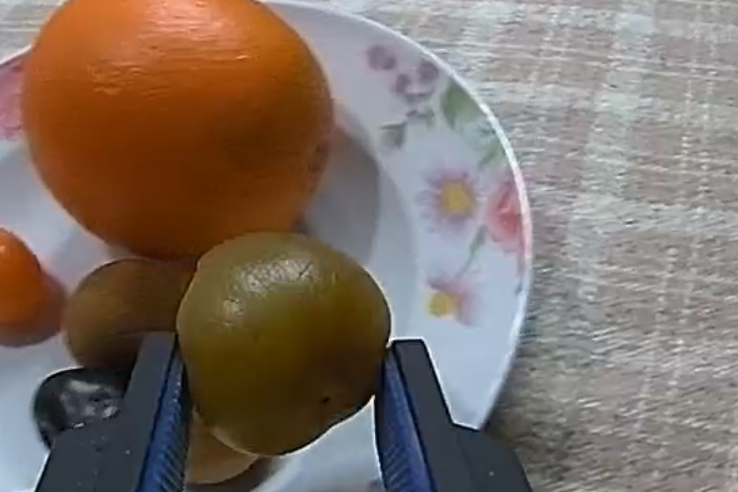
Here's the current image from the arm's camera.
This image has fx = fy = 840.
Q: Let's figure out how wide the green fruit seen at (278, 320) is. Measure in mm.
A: About 30 millimetres, judging by the image.
